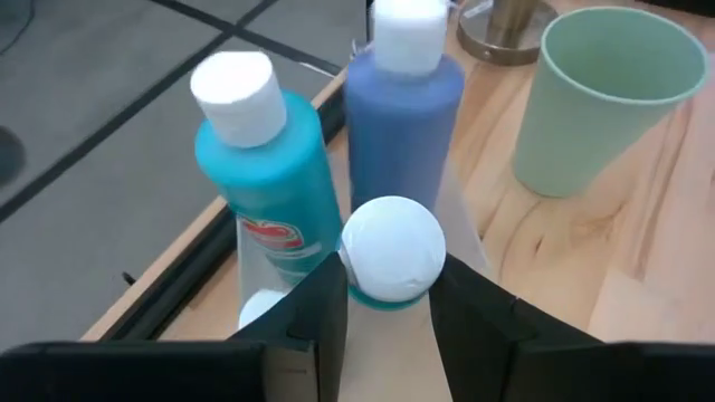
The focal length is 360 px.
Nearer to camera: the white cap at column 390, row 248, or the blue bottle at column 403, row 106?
The white cap.

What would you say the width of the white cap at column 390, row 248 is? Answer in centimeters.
2.6 centimeters.

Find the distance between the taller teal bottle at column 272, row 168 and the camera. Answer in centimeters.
13.0 centimeters.

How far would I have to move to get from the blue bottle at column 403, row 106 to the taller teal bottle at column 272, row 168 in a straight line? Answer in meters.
0.052 meters.

